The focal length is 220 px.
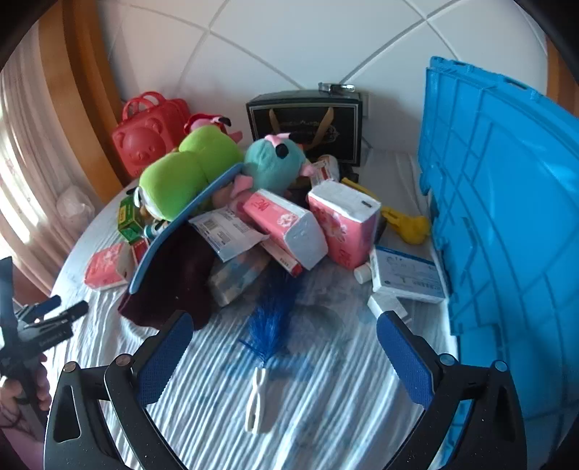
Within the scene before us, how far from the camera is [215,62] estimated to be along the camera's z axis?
1.496 feet

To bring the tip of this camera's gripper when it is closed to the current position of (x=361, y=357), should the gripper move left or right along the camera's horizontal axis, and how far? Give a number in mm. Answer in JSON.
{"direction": "right", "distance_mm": 94}

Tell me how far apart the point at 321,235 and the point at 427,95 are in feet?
0.96

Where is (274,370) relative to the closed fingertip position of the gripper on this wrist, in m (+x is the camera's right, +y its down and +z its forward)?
(-0.015, 0.118, 0.120)

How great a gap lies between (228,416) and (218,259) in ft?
0.70

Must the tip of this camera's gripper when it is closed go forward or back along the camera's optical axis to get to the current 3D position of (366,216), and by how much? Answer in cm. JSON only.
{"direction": "forward", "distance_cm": 11.9}

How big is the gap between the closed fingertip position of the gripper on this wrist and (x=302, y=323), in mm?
173

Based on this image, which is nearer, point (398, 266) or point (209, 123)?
point (398, 266)

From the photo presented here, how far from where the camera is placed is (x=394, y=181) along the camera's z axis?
0.46 meters

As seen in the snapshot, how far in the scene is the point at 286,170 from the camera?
0.33 meters

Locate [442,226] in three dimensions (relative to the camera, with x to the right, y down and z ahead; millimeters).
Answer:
(203, -27, 236)

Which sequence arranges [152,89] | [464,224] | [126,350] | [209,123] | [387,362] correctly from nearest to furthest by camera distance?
[464,224] → [387,362] → [126,350] → [209,123] → [152,89]

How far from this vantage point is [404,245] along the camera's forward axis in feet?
1.10

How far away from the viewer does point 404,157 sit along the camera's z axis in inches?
21.00

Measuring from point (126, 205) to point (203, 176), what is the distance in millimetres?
302

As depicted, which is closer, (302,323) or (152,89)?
(302,323)

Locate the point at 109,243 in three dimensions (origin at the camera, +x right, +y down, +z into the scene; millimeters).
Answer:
(-469, -9, 461)

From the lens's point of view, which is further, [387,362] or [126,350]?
[126,350]

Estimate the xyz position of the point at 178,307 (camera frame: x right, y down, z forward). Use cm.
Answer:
(-13.6, 7.6, 25.5)

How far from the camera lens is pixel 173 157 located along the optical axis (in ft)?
1.06

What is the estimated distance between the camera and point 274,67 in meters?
0.46

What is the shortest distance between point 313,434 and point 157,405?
0.21 metres

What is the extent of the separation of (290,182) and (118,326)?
40.0 centimetres

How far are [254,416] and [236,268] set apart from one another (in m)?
0.20

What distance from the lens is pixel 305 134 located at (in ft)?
1.54

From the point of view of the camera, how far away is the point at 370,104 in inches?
18.89

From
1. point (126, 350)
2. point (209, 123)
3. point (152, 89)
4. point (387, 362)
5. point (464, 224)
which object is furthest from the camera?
point (152, 89)
